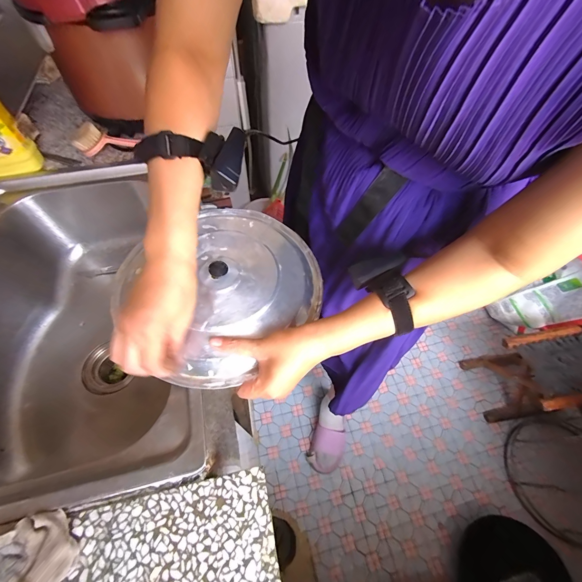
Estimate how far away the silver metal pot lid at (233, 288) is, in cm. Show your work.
Edge pixels: (161, 379), (314, 256)
Actual size ≈ 29.8 cm
Size in the image = √((314 - 161)² + (379 - 256)²) = 196 px
Focal length ≈ 290 px
Distance from the camera = focal length · actual size / size in the image = 290 · 29.8 / 196 = 44.1 cm
